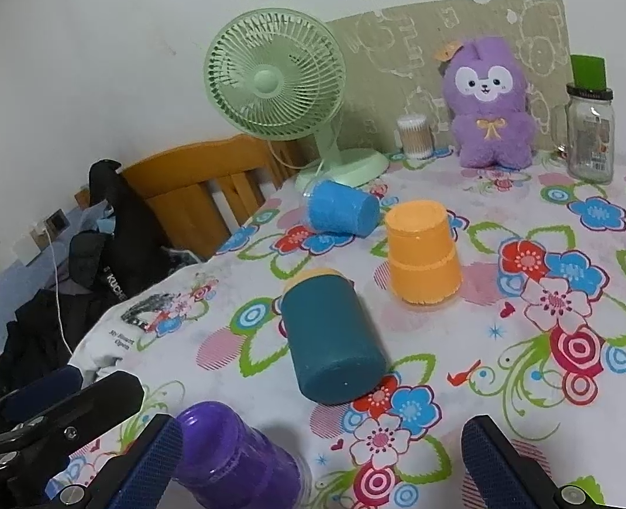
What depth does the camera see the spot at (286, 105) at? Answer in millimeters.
Somewhere near 491 millimeters.
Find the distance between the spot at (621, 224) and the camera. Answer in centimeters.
I'd say 31.4 centimeters.
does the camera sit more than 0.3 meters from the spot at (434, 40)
Yes.
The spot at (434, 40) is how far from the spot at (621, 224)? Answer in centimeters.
Straight line: 42.2 centimeters.
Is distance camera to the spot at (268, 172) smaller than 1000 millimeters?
Yes.
